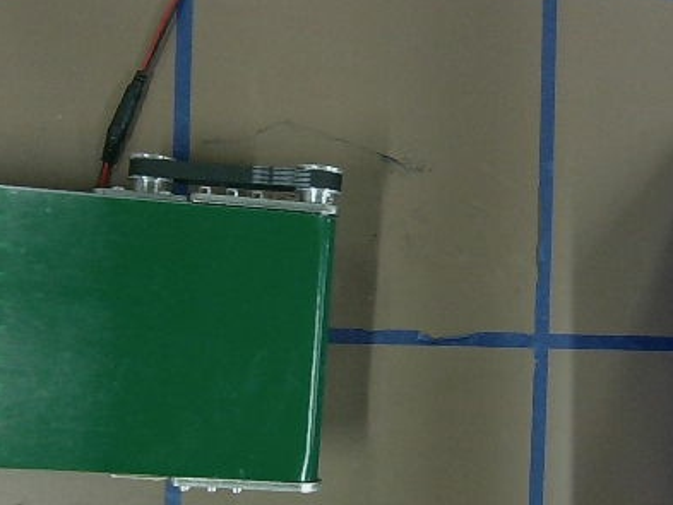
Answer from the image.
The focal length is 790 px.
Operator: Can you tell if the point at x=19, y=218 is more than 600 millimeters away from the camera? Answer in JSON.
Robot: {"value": false}
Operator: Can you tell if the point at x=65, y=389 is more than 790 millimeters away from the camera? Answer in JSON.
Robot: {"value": false}
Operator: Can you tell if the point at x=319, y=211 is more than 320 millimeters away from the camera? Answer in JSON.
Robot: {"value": true}
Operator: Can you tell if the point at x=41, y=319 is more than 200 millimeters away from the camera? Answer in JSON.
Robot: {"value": true}
